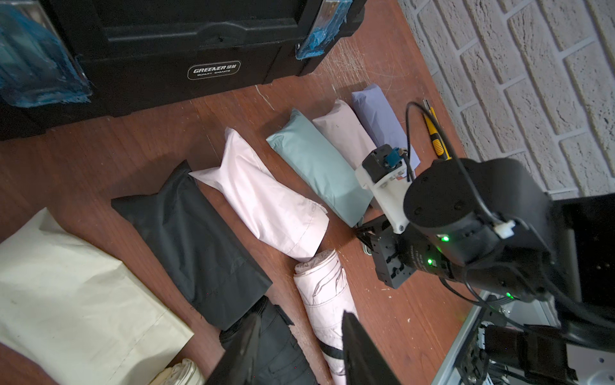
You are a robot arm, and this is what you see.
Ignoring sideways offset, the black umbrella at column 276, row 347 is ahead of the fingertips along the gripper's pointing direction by 7.4 cm.
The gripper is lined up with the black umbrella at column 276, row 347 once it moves 2.8 cm left and 14.4 cm down.
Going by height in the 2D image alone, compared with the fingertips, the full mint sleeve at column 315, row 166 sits higher.
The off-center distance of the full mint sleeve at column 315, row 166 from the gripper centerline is 1.8 cm right.
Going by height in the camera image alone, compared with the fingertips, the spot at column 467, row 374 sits lower.
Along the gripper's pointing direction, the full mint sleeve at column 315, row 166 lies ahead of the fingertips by 22.5 cm.
